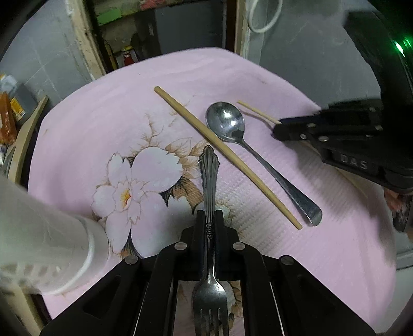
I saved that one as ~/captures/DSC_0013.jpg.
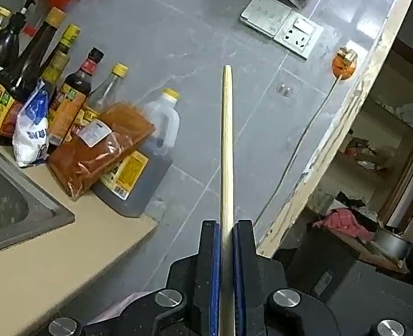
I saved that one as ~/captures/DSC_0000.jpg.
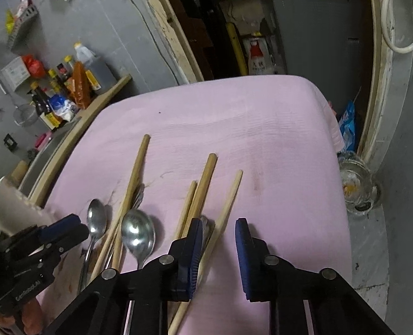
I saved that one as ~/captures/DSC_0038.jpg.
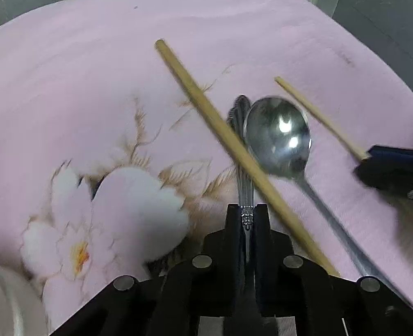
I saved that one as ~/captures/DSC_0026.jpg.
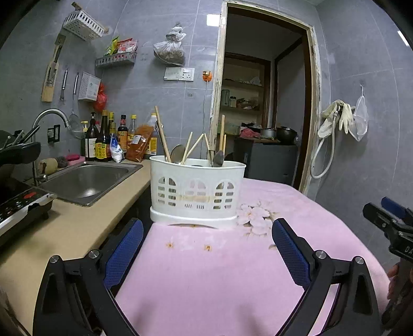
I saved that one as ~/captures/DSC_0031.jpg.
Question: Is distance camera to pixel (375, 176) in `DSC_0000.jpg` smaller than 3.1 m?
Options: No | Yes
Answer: Yes

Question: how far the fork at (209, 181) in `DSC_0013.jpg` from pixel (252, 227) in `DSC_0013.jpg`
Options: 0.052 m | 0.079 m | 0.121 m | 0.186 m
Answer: 0.052 m

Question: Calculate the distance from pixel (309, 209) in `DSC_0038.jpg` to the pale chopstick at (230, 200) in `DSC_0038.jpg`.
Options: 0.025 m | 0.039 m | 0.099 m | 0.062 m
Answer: 0.062 m

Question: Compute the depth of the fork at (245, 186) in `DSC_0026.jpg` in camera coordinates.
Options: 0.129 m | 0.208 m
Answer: 0.129 m

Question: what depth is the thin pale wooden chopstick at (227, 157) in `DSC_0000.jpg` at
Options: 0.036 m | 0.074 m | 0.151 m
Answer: 0.151 m

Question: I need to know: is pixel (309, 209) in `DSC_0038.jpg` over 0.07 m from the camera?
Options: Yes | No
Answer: Yes

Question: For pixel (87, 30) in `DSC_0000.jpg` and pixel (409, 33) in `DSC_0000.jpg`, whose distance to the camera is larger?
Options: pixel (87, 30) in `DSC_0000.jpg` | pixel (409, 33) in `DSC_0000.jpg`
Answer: pixel (409, 33) in `DSC_0000.jpg`

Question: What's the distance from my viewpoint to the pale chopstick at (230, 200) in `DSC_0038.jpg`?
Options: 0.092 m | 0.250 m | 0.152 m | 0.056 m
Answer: 0.152 m

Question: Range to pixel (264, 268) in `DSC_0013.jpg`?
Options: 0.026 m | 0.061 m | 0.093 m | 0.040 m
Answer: 0.061 m

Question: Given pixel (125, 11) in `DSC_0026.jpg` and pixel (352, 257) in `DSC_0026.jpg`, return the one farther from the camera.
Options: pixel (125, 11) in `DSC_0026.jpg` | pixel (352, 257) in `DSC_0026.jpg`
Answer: pixel (125, 11) in `DSC_0026.jpg`

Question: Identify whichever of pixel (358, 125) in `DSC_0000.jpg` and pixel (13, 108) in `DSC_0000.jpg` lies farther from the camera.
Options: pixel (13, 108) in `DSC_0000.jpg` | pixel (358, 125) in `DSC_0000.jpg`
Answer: pixel (358, 125) in `DSC_0000.jpg`

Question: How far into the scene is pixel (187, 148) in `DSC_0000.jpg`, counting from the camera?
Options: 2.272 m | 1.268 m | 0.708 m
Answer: 0.708 m

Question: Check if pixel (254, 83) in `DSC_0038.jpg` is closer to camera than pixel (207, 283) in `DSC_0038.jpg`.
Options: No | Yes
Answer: No

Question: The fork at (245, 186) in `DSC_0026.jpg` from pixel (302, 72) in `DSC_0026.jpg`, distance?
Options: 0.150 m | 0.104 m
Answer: 0.104 m

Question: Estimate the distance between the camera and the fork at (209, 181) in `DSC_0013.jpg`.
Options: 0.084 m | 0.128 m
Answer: 0.128 m

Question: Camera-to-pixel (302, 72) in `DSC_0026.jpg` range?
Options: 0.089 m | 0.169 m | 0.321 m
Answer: 0.169 m

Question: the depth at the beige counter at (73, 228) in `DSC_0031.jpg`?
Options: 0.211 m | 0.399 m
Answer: 0.211 m

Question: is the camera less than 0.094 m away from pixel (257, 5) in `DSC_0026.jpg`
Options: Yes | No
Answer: No

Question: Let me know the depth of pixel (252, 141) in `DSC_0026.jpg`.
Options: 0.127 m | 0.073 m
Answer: 0.127 m

